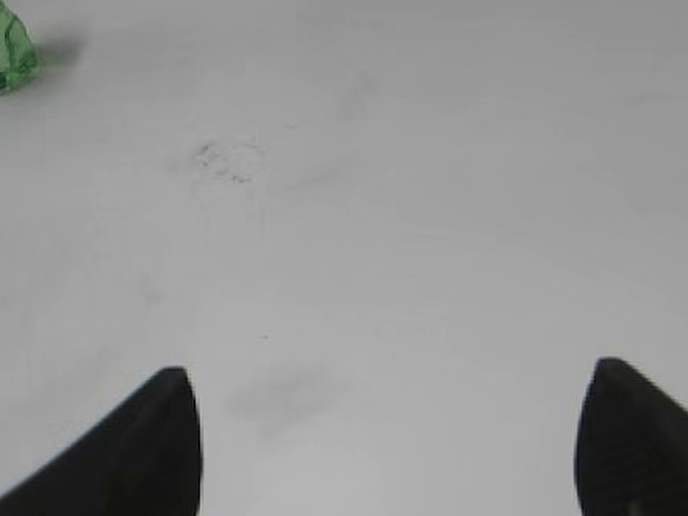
Q1. Please report the distance between the lens and the spot at [480, 91]. Answer in mm.
A1. About 484 millimeters.

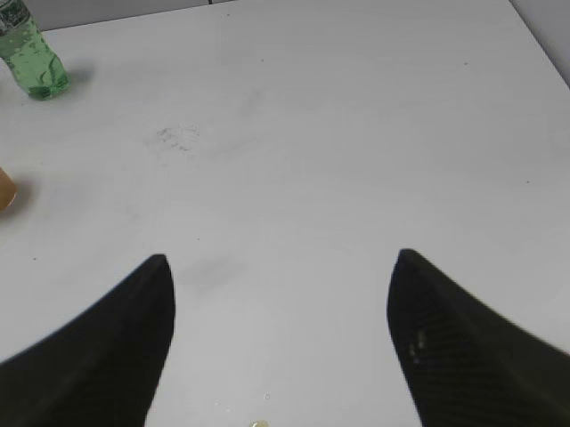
Q2. Please report the distance between the lens and the spot at [183, 379]. Answer in mm.
A2. About 328 millimeters.

